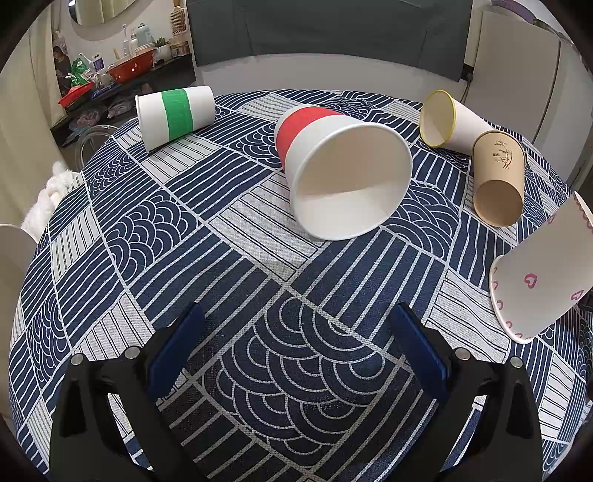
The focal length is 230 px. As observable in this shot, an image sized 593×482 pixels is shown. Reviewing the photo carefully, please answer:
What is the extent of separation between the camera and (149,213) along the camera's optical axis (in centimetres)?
15.9

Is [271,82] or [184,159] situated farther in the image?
[271,82]

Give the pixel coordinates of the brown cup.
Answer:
[499, 178]

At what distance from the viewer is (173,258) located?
13.4 cm

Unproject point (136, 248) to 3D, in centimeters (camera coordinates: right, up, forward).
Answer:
(-11.7, -0.6, 13.8)

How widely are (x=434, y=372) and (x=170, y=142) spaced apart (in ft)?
1.017

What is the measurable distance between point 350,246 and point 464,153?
8.58 inches

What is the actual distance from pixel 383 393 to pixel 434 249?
3.93 inches

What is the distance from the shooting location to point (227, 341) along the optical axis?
0.105 m

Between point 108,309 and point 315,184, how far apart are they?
6.16 inches

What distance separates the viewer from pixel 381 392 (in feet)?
0.290

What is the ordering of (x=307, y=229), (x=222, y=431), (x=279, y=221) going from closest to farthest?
(x=222, y=431), (x=307, y=229), (x=279, y=221)

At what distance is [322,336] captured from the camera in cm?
10.8

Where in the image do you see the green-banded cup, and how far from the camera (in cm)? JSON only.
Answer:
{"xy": [174, 115], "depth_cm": 19.4}

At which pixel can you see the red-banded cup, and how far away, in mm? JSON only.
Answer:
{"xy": [334, 167], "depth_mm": 116}

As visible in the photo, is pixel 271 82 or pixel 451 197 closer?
pixel 451 197

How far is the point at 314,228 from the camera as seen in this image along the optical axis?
132 millimetres

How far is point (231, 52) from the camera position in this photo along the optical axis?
2.078 feet

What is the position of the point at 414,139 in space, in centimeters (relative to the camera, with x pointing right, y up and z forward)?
(14.4, 12.4, 23.1)

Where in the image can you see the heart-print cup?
(541, 274)

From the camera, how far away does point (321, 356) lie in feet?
0.333

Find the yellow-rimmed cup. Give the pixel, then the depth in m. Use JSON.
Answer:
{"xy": [452, 120], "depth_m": 0.172}
